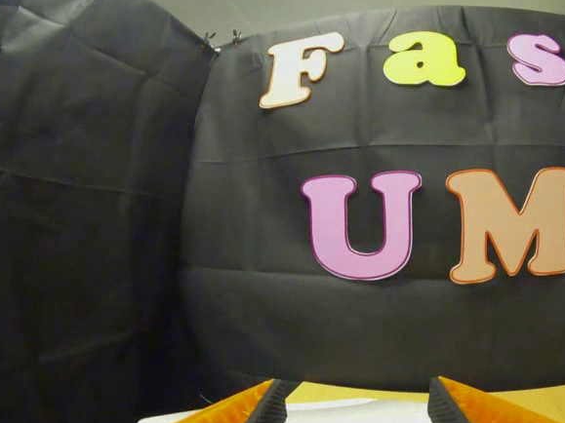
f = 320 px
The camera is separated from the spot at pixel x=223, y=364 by 90.4 centimeters.
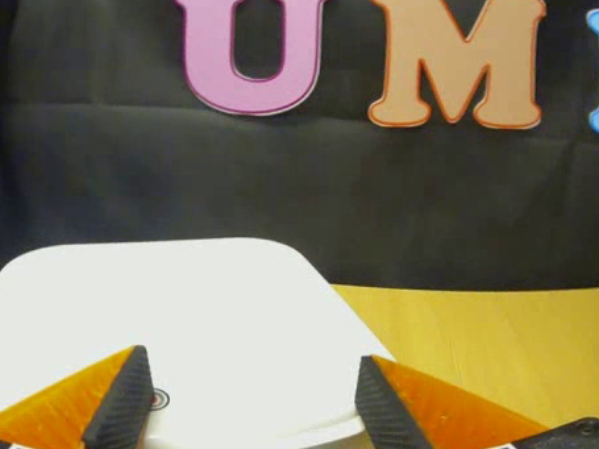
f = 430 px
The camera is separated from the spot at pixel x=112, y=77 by 74.2 centimeters.
